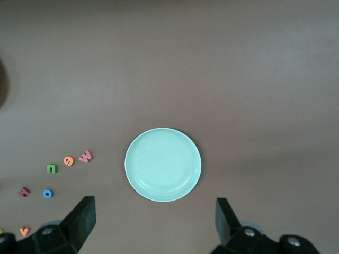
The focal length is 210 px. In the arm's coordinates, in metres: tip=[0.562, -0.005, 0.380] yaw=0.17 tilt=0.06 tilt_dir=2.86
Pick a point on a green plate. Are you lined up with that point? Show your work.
Green plate: at (163, 164)
Spot straight below the gripper: (173, 137)
Error right in the picture ≈ -0.027 m
Error up in the picture ≈ -0.073 m
Picture right, in the arm's axes = (cos(yaw), sin(yaw)) = (cos(0.17), sin(0.17)) = (0.986, 0.169)
Picture up, in the arm's axes = (-sin(yaw), cos(yaw)) = (-0.169, 0.986)
Move = error right × picture right + error up × picture up = -0.027 × (0.986, 0.169) + (-0.073) × (-0.169, 0.986) = (-0.014, -0.077) m
Goal = tip + move = (0.562, -0.005) + (-0.014, -0.077) = (0.548, -0.082) m
Length of the move = √((-0.014)² + (-0.077)²) = 0.078 m
Lined up (within 0.02 m)? 0.078 ≥ 0.02, so no
